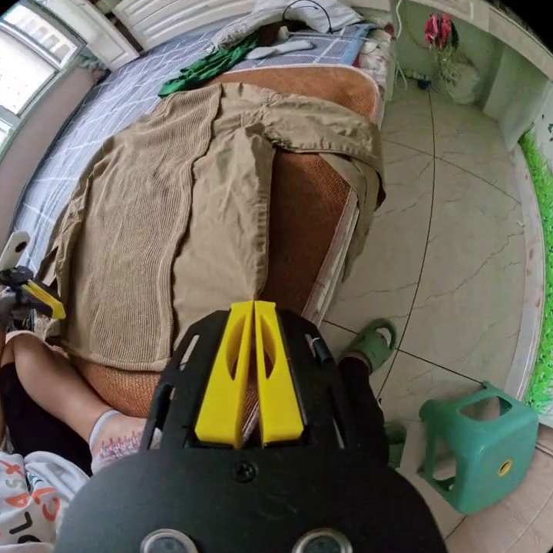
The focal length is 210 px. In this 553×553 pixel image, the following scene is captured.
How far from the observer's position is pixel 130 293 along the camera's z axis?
28.6cm

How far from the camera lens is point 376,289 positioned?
69.0 cm

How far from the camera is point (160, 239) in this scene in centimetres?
30.2

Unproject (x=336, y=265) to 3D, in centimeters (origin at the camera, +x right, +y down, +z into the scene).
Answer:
(7.6, -1.5, 26.6)

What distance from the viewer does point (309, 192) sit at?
27.7cm

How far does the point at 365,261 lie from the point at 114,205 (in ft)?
2.459

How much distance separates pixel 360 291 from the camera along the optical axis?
0.701m

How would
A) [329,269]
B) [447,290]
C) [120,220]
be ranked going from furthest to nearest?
1. [447,290]
2. [120,220]
3. [329,269]

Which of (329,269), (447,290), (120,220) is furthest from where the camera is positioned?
(447,290)

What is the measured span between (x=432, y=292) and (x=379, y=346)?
0.285m

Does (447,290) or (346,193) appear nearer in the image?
(346,193)

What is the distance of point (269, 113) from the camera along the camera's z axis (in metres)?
0.351

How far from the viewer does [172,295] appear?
10.49 inches

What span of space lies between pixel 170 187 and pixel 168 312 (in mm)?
221

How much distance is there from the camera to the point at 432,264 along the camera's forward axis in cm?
66.6

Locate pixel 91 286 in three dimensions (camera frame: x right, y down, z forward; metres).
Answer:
(-0.354, 0.008, 0.321)

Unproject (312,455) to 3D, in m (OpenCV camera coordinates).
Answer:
(0.010, 0.045, 0.043)

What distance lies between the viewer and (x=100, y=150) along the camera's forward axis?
1.519 ft

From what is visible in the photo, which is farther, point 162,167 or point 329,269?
point 162,167

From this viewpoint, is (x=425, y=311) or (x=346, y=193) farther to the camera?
(x=425, y=311)

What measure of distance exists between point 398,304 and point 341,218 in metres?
0.538

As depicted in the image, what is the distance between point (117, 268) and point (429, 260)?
903 mm

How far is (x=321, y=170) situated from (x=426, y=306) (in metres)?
0.620
